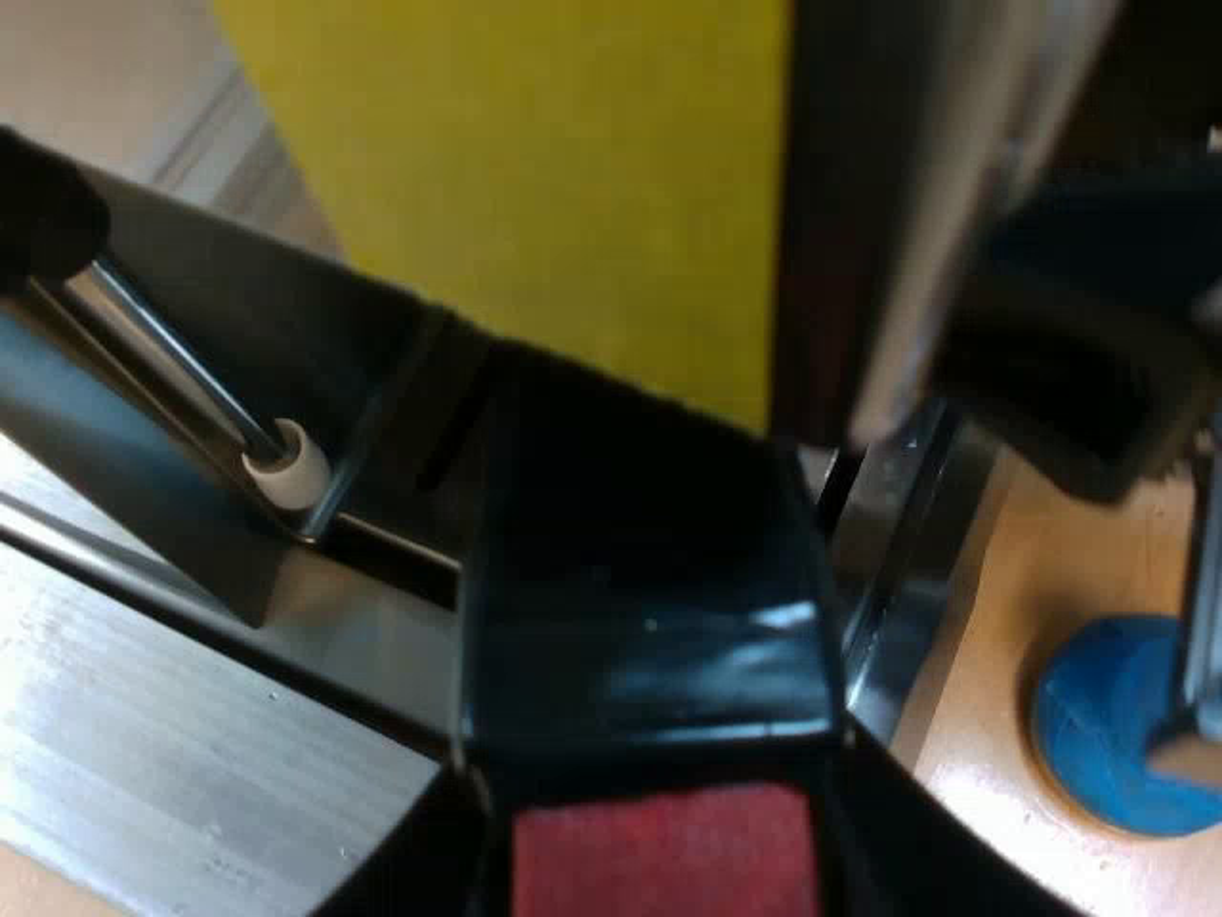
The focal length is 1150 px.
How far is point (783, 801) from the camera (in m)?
0.082
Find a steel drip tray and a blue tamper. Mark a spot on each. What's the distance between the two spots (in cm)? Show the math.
Steel drip tray: at (172, 726), depth ≈ 24.1 cm
Blue tamper: at (1117, 726), depth ≈ 25.4 cm
Gap in the image plane ≈ 20.1 cm
Depth gap = 25.4 - 24.1 = 1.3 cm
Total distance = √(gap in the image plane² + depth gap²) = √(20.1² + 1.3²) = 20.1 cm
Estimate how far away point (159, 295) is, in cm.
18.8
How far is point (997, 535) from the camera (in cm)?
29.8
